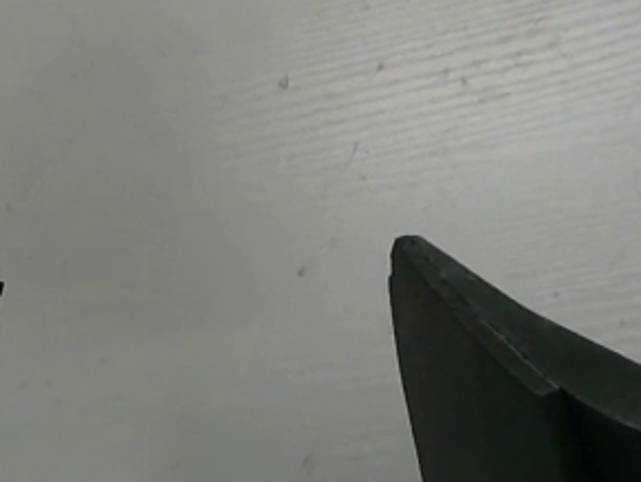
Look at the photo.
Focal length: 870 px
Prompt: Let me know the depth of the point at [27, 333].
Response: The z-distance from the camera to the point at [27, 333] is 291 mm.

Prompt: What distance separates the point at [131, 238] from the camera?
Response: The camera depth at the point at [131, 238] is 290 mm.

Prompt: From this vantage point, how far off is the point at [64, 53]?
Response: The camera depth at the point at [64, 53] is 295 mm.

Prompt: Work out how far the point at [137, 331] is from the camera's viewpoint.
Response: From the viewpoint of this photo, the point at [137, 331] is 288 mm away.

Prompt: What's the distance from my viewpoint to the point at [25, 207]?
Response: Measured from the camera, the point at [25, 207] is 293 mm away.

Prompt: Who is nearer to the camera, the point at [492, 322] or the point at [311, 263]?
Response: Comparing how far the point at [492, 322] and the point at [311, 263] are from the camera, the nearer is the point at [492, 322].

